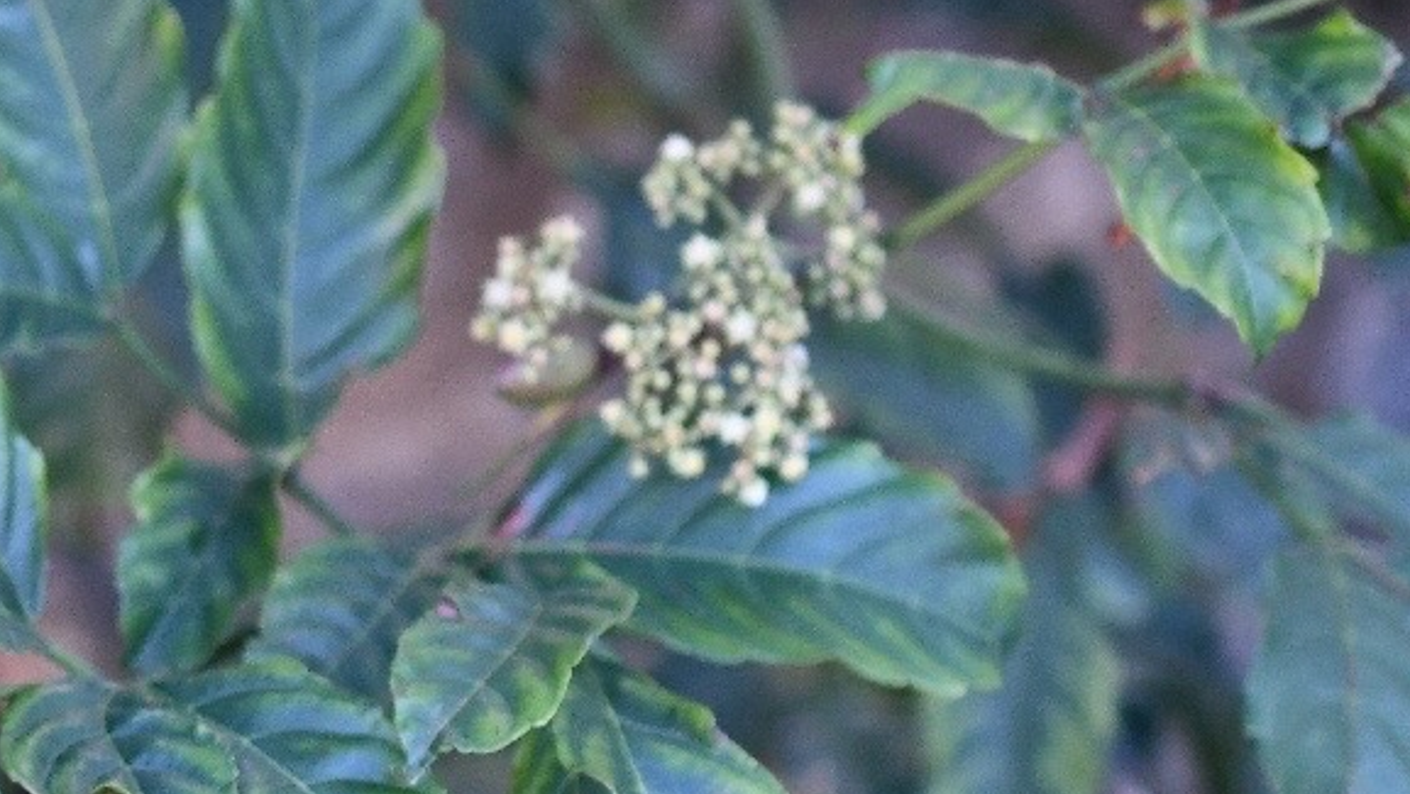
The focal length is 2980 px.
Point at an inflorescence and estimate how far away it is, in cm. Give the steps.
Position in the image: (719, 306)
Edge pixels: (599, 409), (858, 162)
Span in the image = √((858 − 599)² + (409 − 162)²) = 358 px
Real span ≈ 5.0 cm
Distance from the camera = focal length × real span / span in the image = 2980 × 5.0 / 358 = 41.6 cm
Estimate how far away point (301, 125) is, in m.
0.447
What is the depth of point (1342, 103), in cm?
38.7
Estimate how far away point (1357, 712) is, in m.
0.445
